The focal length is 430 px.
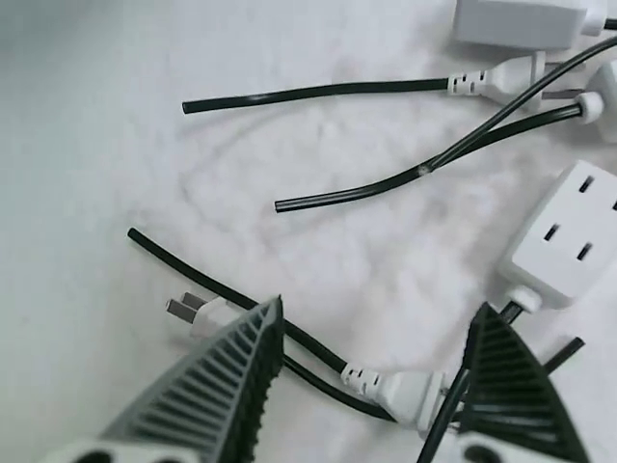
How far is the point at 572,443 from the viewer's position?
0.252 feet

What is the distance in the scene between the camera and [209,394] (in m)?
0.090

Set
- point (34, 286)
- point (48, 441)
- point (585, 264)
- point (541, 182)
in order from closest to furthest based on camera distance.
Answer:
point (585, 264), point (541, 182), point (48, 441), point (34, 286)

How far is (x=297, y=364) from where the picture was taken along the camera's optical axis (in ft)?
0.602

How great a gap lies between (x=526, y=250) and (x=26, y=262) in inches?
9.72

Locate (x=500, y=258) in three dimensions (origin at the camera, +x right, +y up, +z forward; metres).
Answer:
(0.076, -0.010, 0.173)

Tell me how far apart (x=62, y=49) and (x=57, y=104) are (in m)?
0.041

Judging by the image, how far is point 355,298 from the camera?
18.5cm

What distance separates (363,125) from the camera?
205 mm

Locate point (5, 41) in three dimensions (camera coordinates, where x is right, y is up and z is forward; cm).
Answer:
(-20.8, 13.1, 29.7)

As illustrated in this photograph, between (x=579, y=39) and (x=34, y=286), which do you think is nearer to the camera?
(x=579, y=39)

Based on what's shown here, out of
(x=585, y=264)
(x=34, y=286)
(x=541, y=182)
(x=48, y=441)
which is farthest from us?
(x=34, y=286)

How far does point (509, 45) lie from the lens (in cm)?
18.2

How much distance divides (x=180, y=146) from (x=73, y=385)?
5.12 inches

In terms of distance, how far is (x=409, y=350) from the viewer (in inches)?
6.85

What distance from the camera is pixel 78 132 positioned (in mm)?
254

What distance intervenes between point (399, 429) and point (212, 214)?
0.127 metres

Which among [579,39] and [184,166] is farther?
[184,166]

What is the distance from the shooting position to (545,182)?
176 mm

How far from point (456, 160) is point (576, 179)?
0.047m

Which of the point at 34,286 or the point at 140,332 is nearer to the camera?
the point at 140,332

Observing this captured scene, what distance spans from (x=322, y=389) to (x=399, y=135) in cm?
11.6

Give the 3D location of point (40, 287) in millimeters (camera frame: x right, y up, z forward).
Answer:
(-142, -29, 232)
